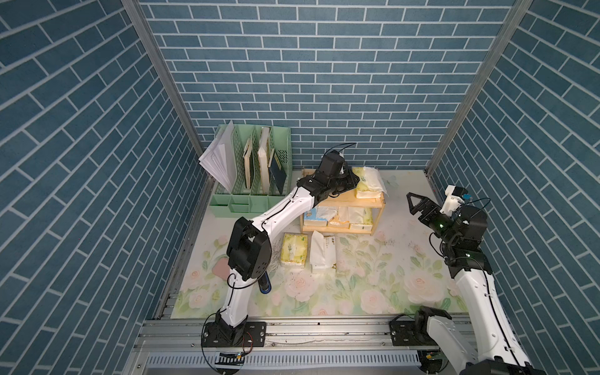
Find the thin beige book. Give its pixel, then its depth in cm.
(247, 152), 101.3 cm
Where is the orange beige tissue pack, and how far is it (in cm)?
(335, 221), 96.0 cm
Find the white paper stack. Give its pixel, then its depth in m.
(219, 162), 0.929 m
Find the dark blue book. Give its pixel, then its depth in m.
(276, 169), 1.107 m
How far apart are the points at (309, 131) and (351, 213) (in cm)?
43.1
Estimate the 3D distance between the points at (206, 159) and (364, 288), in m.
0.794
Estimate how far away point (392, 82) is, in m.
0.912
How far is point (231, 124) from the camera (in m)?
1.018
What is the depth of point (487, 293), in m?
0.478
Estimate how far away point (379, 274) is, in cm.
88.7
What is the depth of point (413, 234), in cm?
100.3
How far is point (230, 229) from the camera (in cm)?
100.3
